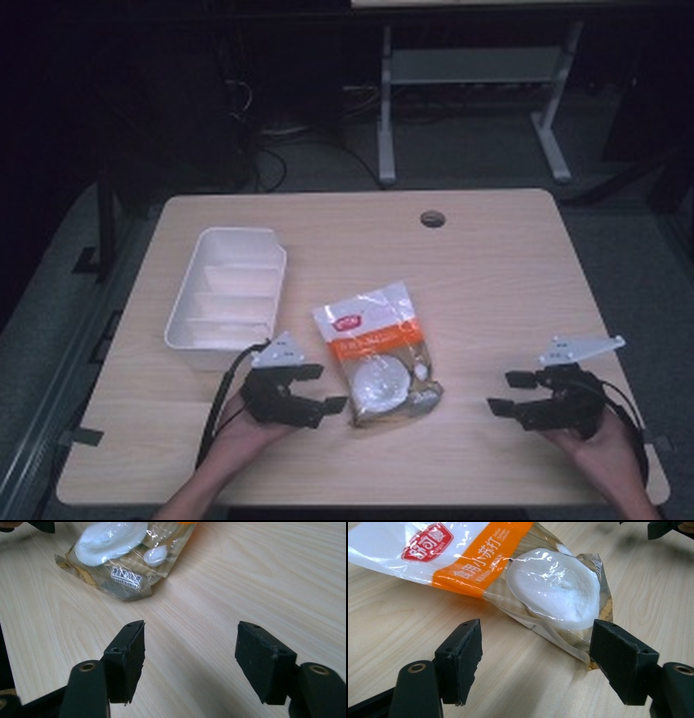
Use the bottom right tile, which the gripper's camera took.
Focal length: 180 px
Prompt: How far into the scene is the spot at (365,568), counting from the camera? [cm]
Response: 15 centimeters.

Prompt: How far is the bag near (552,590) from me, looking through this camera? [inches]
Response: 6 inches.

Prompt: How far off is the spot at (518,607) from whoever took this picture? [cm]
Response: 13 centimeters.

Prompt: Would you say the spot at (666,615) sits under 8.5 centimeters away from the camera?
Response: No.

